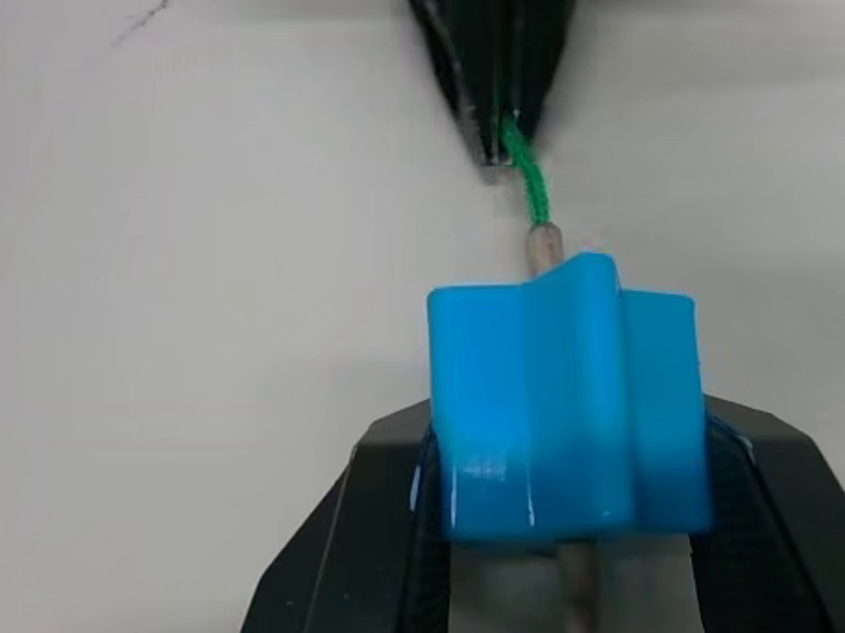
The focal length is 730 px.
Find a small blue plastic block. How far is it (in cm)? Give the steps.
Position in the image: (570, 422)
Endpoints: (560, 264), (575, 538)
Size in pixels = sqrt((575 - 560)^2 + (538 - 264)^2) = 274 px
Actual size: about 2.9 cm
Distance from the camera = focal length * actual size / size in pixels = 730 * 2.9 / 274 = 7.7 cm
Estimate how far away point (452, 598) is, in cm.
9.2
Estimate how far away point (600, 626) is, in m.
0.091
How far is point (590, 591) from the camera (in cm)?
9.0
